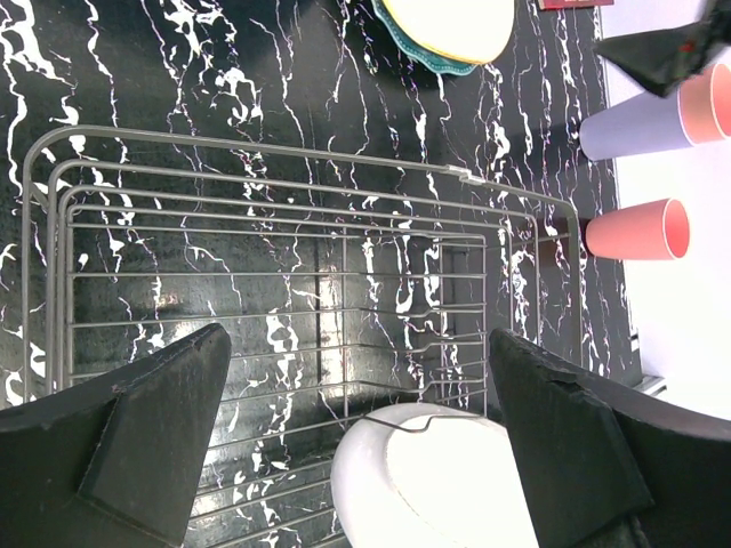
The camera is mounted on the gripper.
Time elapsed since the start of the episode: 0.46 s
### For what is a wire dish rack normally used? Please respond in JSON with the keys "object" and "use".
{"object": "wire dish rack", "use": "holding washed dishes while they drain and dry"}

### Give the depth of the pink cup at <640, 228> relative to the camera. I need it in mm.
546

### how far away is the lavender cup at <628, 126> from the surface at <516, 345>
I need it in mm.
556

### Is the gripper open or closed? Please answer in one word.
Open

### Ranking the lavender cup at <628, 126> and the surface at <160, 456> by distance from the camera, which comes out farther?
lavender cup at <628, 126>

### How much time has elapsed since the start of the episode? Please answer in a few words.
0.46 s

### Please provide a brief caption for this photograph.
Wire rack on a black marbled surface

